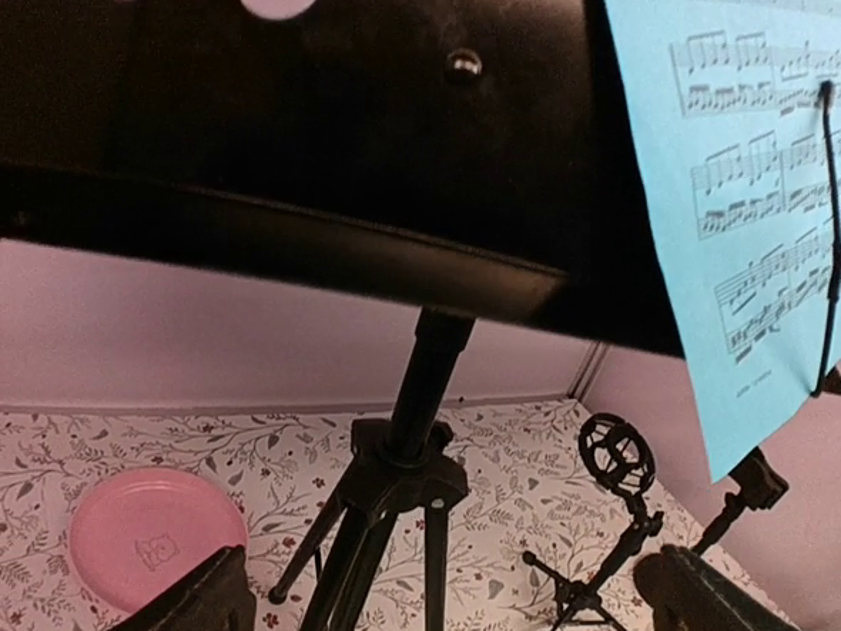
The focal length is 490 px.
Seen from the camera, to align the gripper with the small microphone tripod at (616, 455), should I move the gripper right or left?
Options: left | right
right
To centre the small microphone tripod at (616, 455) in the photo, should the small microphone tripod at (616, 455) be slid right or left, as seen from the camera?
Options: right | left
left
